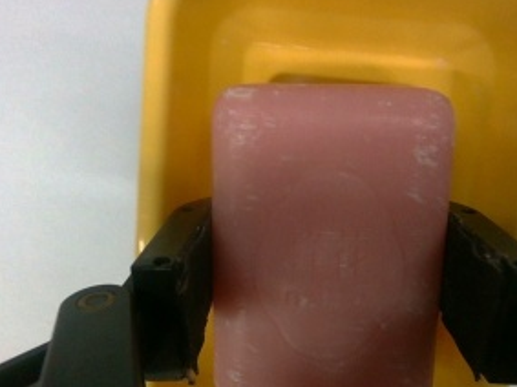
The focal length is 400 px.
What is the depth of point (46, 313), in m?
0.143
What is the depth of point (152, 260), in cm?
6.7
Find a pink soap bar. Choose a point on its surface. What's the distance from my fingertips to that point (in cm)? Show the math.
Where the fingertips would meet: pixel (313, 234), depth ≈ 11.2 cm
Pink soap bar: pixel (333, 152), depth ≈ 7.0 cm
Ahead = object depth - fingertip depth = 7.0 - 11.2 = -4.2 cm
Right of the fingertips ≈ 0.0 cm
Down from the fingertips ≈ -1.7 cm
Total distance = √(ahead² + right² + down²) = √((-4.2)² + 0.0² + (-1.7)²) = 4.5 cm
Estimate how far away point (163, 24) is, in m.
0.087
